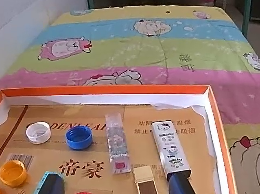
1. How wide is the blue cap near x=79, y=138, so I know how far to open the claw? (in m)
0.032 meters wide.
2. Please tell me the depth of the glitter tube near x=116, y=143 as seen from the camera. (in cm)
About 25.7 centimeters.
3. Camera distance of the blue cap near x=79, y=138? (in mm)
Around 290 millimeters.
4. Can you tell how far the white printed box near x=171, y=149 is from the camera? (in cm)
The depth is 25.7 centimeters.
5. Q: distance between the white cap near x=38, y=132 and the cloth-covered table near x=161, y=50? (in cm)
My estimate is 27.8 centimeters.
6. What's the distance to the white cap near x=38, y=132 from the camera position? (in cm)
The camera is 29.9 centimeters from the white cap near x=38, y=132.
